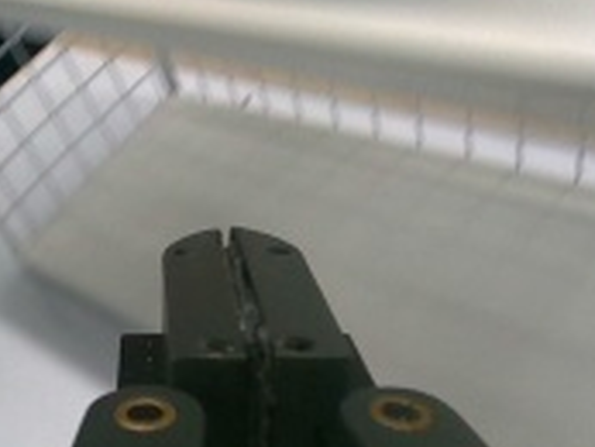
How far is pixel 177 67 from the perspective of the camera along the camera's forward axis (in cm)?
51.1

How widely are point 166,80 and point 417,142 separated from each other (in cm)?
18.6

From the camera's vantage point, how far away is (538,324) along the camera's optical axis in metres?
0.316

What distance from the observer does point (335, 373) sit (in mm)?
78

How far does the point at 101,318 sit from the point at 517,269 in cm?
20.5

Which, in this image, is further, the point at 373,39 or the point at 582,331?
the point at 582,331

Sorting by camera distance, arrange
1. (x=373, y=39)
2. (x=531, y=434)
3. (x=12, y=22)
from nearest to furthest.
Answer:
1. (x=373, y=39)
2. (x=12, y=22)
3. (x=531, y=434)

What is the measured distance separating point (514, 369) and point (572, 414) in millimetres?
26

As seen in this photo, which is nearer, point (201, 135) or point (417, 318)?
point (417, 318)

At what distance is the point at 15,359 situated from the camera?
15.06 inches

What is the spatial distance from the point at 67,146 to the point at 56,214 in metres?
0.064

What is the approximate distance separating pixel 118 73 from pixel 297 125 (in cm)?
16.4

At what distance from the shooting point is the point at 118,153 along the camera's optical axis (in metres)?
0.465

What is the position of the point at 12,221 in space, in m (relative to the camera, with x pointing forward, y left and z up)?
(0.454, 0.181, 0.002)

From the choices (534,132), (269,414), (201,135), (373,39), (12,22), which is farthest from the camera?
(201,135)

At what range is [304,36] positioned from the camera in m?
0.156

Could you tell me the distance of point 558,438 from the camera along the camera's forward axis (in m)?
0.283

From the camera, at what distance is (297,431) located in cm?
7.7

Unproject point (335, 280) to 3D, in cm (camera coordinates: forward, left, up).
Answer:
(35.4, -1.6, -2.6)

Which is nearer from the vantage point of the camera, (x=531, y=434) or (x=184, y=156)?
(x=531, y=434)

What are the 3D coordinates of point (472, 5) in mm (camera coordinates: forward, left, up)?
(148, -32, 40)

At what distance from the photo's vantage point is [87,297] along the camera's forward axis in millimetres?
400

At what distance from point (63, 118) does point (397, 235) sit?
10.42 inches
